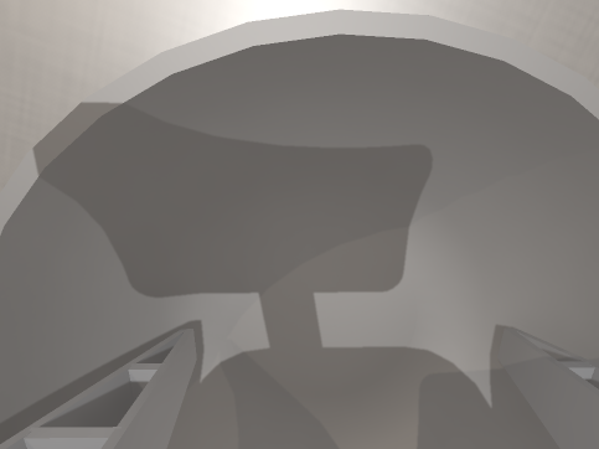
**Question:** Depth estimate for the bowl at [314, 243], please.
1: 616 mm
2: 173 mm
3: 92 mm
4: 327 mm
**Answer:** 3

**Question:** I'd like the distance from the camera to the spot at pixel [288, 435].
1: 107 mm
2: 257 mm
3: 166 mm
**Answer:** 1

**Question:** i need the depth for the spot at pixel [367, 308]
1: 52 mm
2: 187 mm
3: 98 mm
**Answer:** 3

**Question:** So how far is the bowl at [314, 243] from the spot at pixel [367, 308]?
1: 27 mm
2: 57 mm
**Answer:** 1

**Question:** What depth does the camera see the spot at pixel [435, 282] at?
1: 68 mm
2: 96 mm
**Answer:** 2

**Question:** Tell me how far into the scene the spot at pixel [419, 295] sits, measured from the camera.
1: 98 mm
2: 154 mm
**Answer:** 1

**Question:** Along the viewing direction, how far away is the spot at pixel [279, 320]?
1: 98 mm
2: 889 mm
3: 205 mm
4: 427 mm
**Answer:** 1

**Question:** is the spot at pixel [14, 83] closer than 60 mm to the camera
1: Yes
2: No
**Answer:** 2

